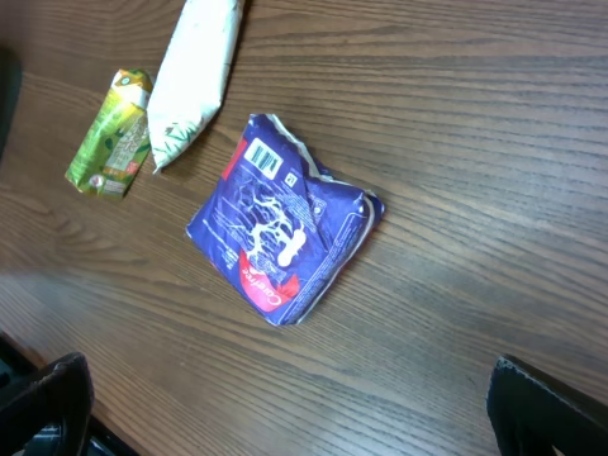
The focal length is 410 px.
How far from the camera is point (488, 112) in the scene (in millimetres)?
309

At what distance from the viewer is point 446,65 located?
32.3cm

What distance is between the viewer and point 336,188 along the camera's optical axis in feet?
0.993

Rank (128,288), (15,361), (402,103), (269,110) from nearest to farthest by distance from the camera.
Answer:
(402,103), (269,110), (128,288), (15,361)

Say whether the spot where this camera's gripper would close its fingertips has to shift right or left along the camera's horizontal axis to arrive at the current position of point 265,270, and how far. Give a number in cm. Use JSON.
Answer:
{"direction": "left", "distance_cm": 2.6}

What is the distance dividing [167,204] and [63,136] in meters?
0.204

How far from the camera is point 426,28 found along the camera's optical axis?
0.330m

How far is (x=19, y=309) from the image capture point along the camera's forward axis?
54.6cm

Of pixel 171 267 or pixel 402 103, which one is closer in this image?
pixel 402 103

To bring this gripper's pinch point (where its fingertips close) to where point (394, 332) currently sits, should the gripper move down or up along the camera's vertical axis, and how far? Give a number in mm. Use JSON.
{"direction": "down", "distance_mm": 50}

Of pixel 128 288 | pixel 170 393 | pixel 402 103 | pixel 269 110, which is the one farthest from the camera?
pixel 128 288

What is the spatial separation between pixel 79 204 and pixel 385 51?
0.400 meters

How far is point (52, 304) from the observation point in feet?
1.692

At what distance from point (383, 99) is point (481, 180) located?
0.338 ft

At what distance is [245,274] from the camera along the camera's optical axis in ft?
1.070

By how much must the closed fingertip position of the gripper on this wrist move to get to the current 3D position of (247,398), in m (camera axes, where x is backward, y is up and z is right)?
(-0.294, -0.128, -0.050)

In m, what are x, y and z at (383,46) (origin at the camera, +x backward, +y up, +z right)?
(-0.344, 0.152, 0.066)

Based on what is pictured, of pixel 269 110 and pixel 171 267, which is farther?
pixel 171 267

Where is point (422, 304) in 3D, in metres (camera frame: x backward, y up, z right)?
(-0.325, -0.060, 0.092)

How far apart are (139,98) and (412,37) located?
10.25 inches

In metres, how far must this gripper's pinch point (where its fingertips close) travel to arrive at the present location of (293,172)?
0.227

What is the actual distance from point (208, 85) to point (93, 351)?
340 millimetres

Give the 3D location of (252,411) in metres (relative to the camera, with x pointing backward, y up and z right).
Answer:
(-0.386, -0.173, -0.049)

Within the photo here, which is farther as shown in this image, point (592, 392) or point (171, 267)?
point (171, 267)

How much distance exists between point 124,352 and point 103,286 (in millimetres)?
82

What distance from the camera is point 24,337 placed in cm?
54.0

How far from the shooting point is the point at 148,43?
45.7cm
